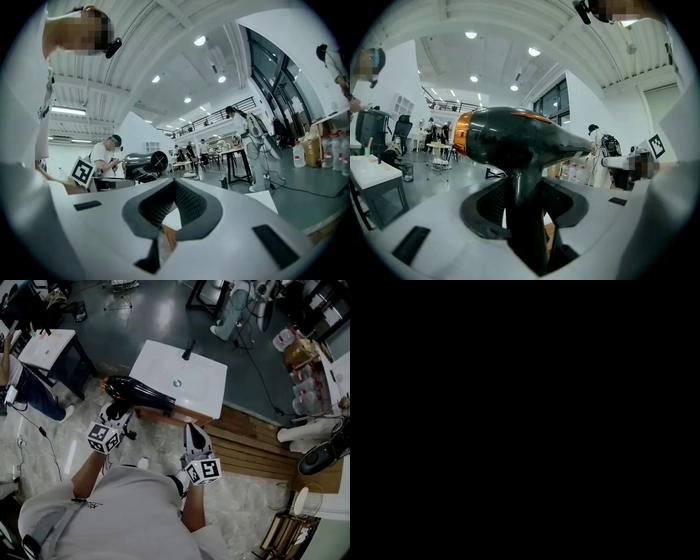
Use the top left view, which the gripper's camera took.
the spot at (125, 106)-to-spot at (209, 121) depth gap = 5.05 metres.
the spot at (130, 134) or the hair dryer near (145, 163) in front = The hair dryer near (145, 163).
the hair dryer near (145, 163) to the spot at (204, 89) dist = 7.96 metres.
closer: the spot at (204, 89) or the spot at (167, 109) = The spot at (204, 89).
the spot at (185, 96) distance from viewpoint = 6.90 metres.
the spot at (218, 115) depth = 6.35 metres.
